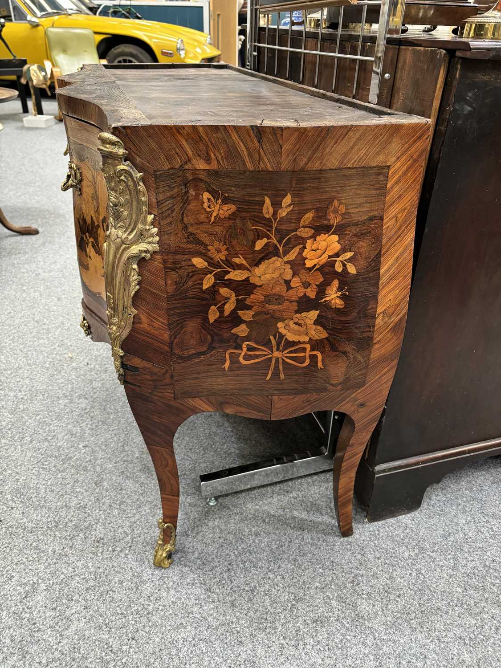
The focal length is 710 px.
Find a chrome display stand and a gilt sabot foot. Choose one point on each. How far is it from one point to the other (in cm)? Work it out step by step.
Chrome display stand: pixel (276, 464), depth ≈ 151.0 cm
Gilt sabot foot: pixel (163, 547), depth ≈ 132.6 cm
Gap across the image ≈ 24.8 cm
Depth gap = 151.0 - 132.6 = 18.4 cm
Distance = sqrt(gap across the image^2 + depth gap^2) = sqrt(24.8^2 + 18.4^2) = 30.9 cm
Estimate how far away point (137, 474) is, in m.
1.57
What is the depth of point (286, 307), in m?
1.07
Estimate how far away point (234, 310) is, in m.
1.06
